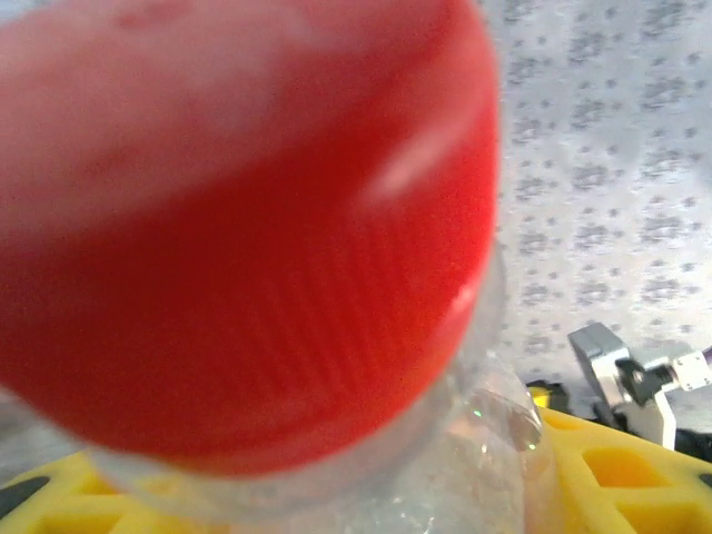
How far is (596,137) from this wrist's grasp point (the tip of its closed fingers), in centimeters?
64.5

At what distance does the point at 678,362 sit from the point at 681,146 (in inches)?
17.37

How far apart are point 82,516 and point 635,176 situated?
690 mm

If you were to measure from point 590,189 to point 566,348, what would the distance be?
0.255 m

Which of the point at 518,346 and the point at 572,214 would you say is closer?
the point at 572,214

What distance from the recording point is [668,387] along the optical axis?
0.246m

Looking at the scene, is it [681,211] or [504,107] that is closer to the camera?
[681,211]

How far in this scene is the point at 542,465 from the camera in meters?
0.066

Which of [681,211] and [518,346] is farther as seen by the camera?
[518,346]

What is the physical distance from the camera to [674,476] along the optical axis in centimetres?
6.2

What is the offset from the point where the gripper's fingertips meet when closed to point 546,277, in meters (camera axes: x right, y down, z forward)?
(0.295, -0.019, 0.602)

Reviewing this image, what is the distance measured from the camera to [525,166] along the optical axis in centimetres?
67.3

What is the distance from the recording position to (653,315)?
0.614 m

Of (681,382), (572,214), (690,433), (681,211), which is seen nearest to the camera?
(681,382)

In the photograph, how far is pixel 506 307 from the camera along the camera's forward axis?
750 mm

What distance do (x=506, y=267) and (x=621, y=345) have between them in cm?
48.1

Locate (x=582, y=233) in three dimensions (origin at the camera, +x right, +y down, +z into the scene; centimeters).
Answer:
(32.9, -5.2, 64.6)

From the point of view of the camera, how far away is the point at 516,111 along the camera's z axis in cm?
66.1

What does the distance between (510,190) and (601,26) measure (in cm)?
24.6

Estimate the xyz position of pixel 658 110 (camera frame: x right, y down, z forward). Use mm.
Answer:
(382, -202, 556)

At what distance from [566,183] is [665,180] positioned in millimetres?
122

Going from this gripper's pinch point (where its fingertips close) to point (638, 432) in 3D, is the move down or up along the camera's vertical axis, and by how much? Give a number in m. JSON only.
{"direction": "down", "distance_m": 0.069}

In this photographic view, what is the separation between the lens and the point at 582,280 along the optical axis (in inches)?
26.08

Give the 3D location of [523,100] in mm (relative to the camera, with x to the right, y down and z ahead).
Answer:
(243, -251, 651)

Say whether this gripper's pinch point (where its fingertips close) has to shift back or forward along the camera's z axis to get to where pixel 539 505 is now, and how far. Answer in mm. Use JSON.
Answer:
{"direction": "back", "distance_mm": 36}

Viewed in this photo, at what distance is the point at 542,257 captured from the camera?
0.691 metres

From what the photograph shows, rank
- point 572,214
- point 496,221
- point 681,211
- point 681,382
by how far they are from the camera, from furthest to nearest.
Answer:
point 496,221 > point 572,214 > point 681,211 > point 681,382
